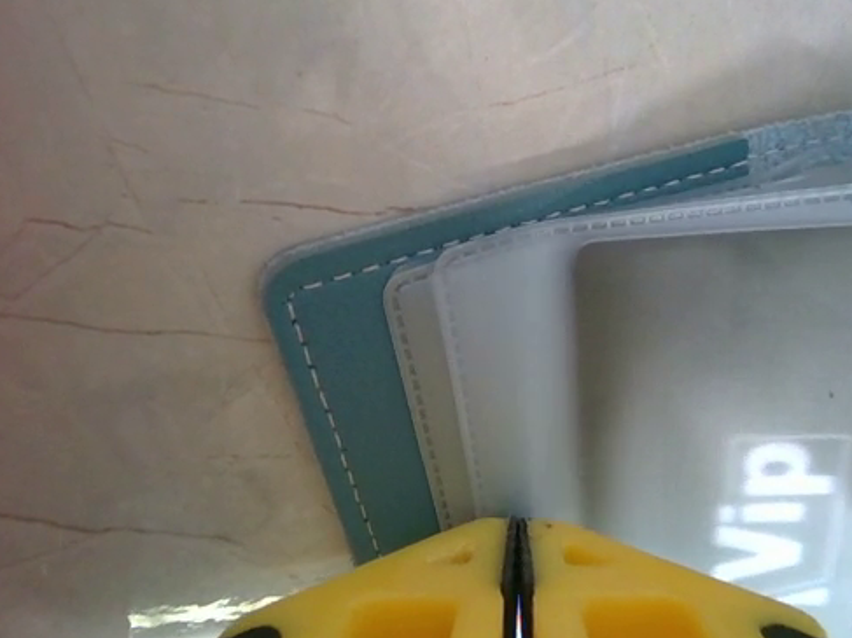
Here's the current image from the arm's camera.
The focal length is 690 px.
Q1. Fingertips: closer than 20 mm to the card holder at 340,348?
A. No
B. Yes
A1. A

